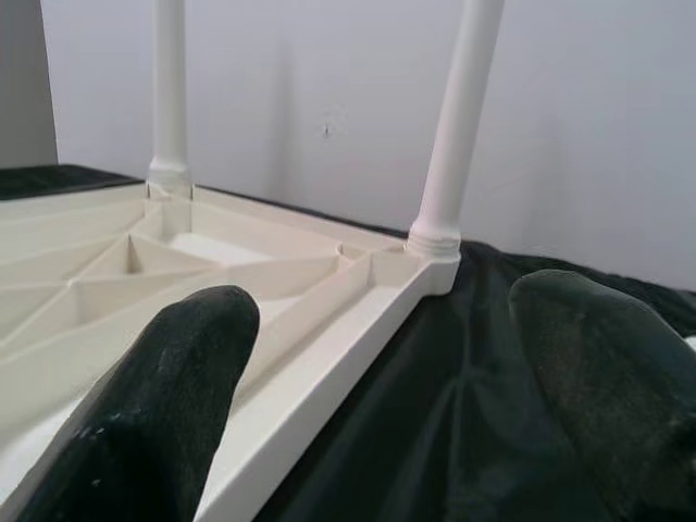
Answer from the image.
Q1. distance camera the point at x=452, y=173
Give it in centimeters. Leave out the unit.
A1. 38.6

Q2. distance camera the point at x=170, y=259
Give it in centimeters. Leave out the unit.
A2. 35.2

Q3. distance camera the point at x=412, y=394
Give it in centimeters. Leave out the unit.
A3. 26.3

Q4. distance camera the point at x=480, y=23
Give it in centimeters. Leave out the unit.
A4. 34.5

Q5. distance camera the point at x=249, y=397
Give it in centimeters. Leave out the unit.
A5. 23.6

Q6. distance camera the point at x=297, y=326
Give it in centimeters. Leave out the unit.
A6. 28.8

